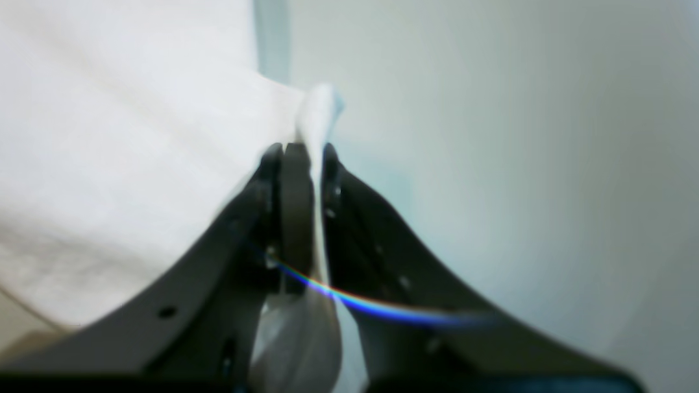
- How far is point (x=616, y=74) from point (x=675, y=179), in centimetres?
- 10.5 centimeters
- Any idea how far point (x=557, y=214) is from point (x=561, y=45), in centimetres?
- 14.1 centimeters
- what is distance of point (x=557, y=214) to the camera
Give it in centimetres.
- 26.1 centimeters
